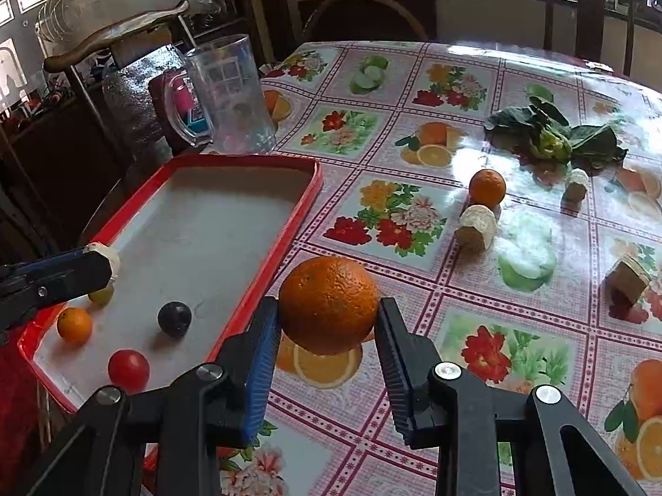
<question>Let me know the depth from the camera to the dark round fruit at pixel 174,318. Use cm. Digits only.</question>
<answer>22.8</answer>
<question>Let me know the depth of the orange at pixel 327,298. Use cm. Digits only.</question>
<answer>10.4</answer>
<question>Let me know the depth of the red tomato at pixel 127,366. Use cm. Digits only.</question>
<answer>19.2</answer>
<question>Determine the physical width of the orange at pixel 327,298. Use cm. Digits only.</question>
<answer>3.2</answer>
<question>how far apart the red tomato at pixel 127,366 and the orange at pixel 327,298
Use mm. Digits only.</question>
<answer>179</answer>
